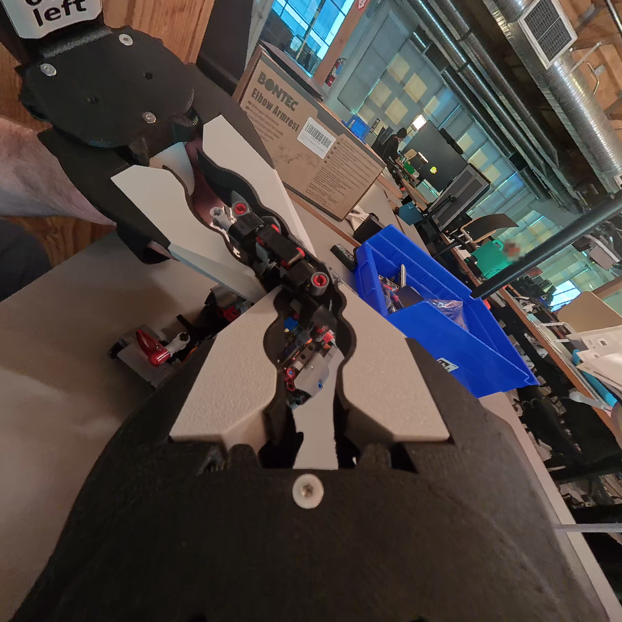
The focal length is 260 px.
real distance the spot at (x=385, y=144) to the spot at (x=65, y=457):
604cm
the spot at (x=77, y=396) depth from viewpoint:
15cm
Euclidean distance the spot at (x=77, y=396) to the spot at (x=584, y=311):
232cm
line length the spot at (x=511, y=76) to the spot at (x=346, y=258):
657cm
